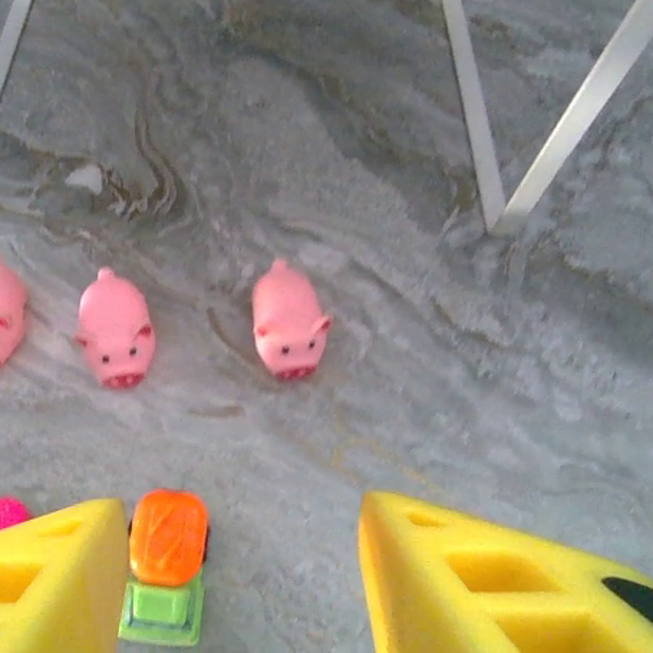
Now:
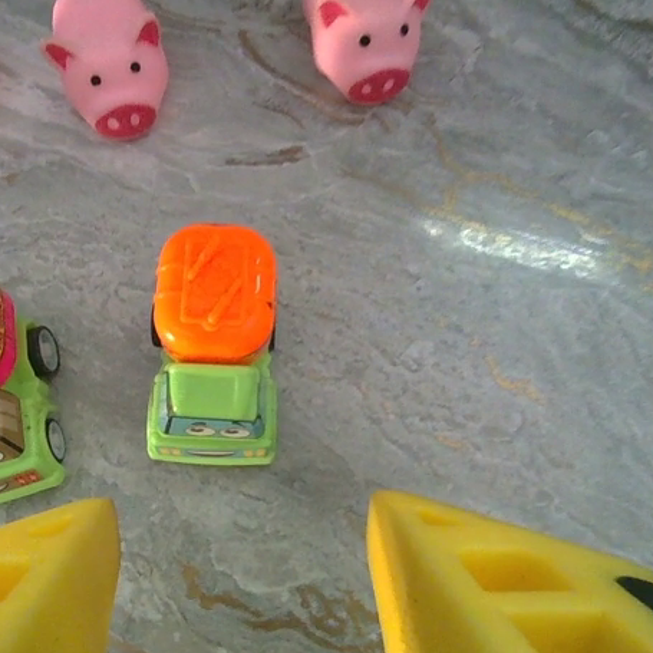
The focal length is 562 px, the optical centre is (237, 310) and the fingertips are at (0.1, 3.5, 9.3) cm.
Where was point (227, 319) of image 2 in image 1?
[172, 561]
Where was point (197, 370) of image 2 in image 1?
[150, 590]
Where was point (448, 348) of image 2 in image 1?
[322, 568]
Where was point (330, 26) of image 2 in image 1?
[265, 336]
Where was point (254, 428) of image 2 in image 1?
[184, 628]
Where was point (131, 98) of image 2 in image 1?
[128, 370]
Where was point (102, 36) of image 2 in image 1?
[113, 330]
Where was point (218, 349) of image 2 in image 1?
[165, 578]
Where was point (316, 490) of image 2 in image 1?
out of view
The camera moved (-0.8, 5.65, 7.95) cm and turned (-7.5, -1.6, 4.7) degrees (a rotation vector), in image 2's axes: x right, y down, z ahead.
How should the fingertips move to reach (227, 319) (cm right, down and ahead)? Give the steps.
Match in image 1: (172, 561)
Lens distortion: small
Without the rotation = (172, 561) rotated by (7.5, 1.6, -4.7) degrees = (207, 480)
Parallax in y = 480 - 319 = 161 px
Pixels from centre = 480 - 310 = 170 px
Depth = (focal length * move down - pixels from centre * move ahead) / parallax = (562 * 5.65 - 170 * 7.95) / 161 = (3175.3 - 1351.5) / 161 = 1823.8 / 161 = 11.3 cm
Right of the camera = (x - centre x) * depth / focal length = (227 - 237) * 11.3 / 562 = -0.2 cm
Down from the camera = (y - centre y) * depth / focal length = (319 - 310) * 11.3 / 562 = 0.2 cm
From the fingertips = (right, down, depth) - fingertips = (-0.2, 0.2, 11.3) - (0.1, 3.5, 9.3) = (-0.3, -3.3, 2.0) cm
Between the fingers? no
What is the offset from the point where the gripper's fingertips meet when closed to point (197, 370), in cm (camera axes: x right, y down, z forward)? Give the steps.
Match in image 1: (150, 590)
Lens distortion: small
Without the rotation = (150, 590) rotated by (7.5, 1.6, -4.7) degrees = (189, 508)
Parallax in y = 508 - 370 = 138 px
Pixels from centre = 508 - 310 = 198 px
Depth = (focal length * move down - pixels from centre * move ahead) / parallax = (562 * 5.65 - 198 * 7.95) / 138 = (3175.3 - 1574.1) / 138 = 1601.2 / 138 = 11.6 cm
Right of the camera = (x - centre x) * depth / focal length = (197 - 237) * 11.6 / 562 = -0.8 cm
Down from the camera = (y - centre y) * depth / focal length = (370 - 310) * 11.6 / 562 = 1.2 cm
From the fingertips = (right, down, depth) - fingertips = (-0.8, 1.2, 11.6) - (0.1, 3.5, 9.3) = (-0.9, -2.3, 2.3) cm
Between the fingers? no
